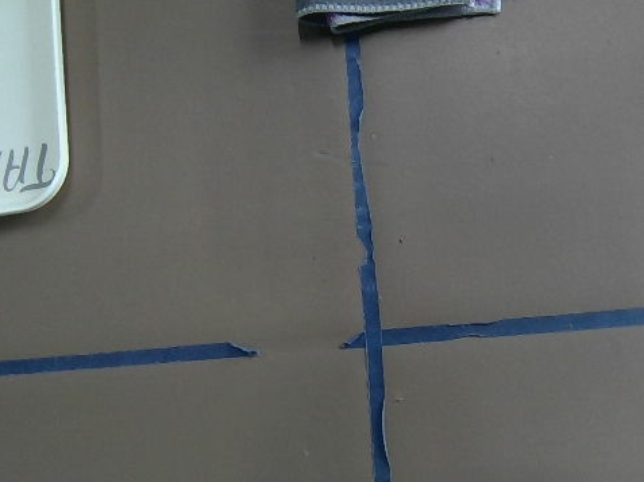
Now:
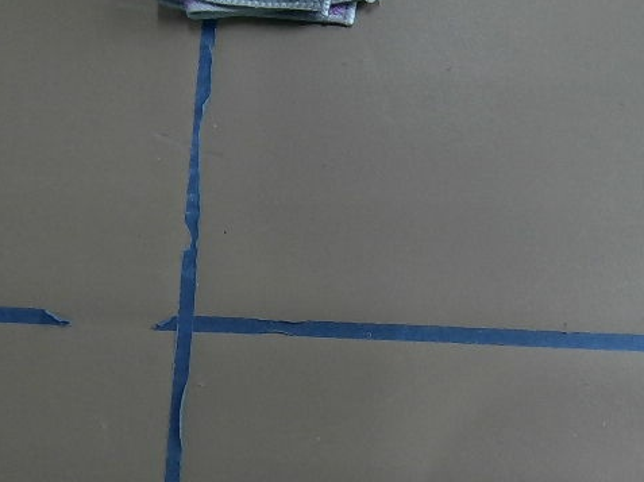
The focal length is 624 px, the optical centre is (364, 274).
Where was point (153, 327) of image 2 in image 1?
[341, 346]
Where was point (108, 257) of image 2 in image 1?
[286, 282]
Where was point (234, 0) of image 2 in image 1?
[378, 7]
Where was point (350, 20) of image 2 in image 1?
[497, 8]
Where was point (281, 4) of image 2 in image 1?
[427, 3]
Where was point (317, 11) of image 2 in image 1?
[464, 4]
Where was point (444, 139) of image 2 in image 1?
[617, 113]
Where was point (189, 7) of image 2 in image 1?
[334, 22]
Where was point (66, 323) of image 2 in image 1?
[254, 353]
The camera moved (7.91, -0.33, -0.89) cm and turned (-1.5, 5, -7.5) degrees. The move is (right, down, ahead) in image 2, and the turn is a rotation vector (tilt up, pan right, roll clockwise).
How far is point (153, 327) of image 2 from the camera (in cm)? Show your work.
Match in image 1: (341, 346)
Lens distortion: small
Without the rotation = (341, 346) rotated by (1.5, -5, 7.5) degrees = (278, 323)
Shift in x = 278 - 153 = 125 px
Pixels from centre = 278 - 364 = -86 px
Depth = (focal length * move right - pixels from centre * move ahead) / shift = (624 * 7.91 - (-86) * (-0.89)) / 125 = (4935.84 - 76.54) / 125 = 4859.3 / 125 = 38.9 cm
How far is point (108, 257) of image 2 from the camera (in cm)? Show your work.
Match in image 1: (286, 282)
Lens distortion: small
Without the rotation = (286, 282) rotated by (1.5, -5, 7.5) degrees = (231, 252)
Shift in x = 231 - 108 = 123 px
Pixels from centre = 231 - 364 = -133 px
Depth = (focal length * move right - pixels from centre * move ahead) / shift = (624 * 7.91 - (-133) * (-0.89)) / 123 = (4935.84 - 118.37) / 123 = 4817.47 / 123 = 39.2 cm
